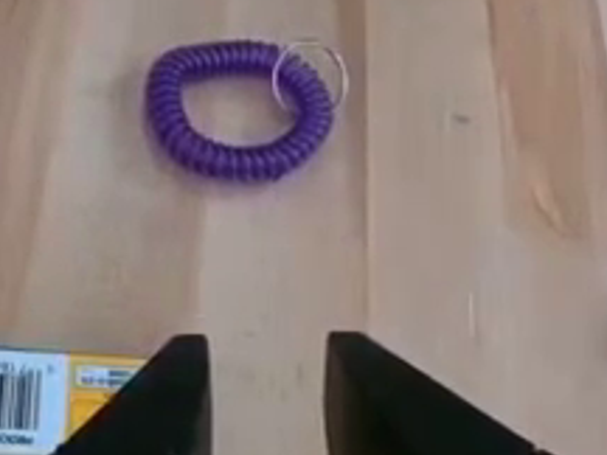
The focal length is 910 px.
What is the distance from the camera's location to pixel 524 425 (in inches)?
9.64

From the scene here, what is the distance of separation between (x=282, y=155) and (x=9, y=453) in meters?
0.112

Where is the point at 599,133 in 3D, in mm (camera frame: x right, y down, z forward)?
(94, -30, 308)

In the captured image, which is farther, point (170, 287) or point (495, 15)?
point (495, 15)

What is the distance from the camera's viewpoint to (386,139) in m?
0.281

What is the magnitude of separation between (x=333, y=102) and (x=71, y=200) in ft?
0.287

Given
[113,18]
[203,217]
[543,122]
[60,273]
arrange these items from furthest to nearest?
[543,122], [113,18], [203,217], [60,273]

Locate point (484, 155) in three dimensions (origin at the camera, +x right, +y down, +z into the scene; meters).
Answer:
(0.054, -0.022, 0.289)

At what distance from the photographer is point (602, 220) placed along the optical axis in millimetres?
289

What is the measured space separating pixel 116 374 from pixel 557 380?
0.121m

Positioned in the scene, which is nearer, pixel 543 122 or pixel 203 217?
pixel 203 217

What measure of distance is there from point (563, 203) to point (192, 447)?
0.755 ft

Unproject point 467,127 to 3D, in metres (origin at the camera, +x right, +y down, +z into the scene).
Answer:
(0.050, -0.031, 0.293)

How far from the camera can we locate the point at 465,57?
1.012 feet

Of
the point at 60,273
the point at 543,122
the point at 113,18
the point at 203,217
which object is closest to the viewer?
the point at 60,273

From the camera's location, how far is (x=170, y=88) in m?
0.258

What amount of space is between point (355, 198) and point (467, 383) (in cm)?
6.0

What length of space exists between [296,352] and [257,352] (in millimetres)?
10

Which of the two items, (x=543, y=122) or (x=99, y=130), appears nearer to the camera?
(x=99, y=130)

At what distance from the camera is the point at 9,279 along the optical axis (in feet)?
0.730

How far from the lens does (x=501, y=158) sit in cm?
29.0

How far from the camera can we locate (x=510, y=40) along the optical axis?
0.319m

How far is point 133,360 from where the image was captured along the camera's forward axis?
8.33 inches
